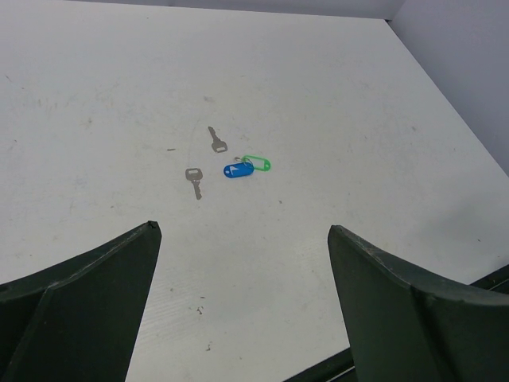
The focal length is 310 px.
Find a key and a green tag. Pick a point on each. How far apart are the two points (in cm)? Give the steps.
Key: at (193, 174), depth ≈ 46.4 cm
Green tag: at (260, 163), depth ≈ 50.8 cm
Difference across the image ≈ 10.2 cm
Depth difference = 50.8 - 46.4 = 4.4 cm
Distance = sqrt(difference across the image^2 + depth difference^2) = sqrt(10.2^2 + 4.4^2) = 11.1 cm
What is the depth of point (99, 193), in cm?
40.8
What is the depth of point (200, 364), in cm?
35.2
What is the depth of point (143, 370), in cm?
33.3
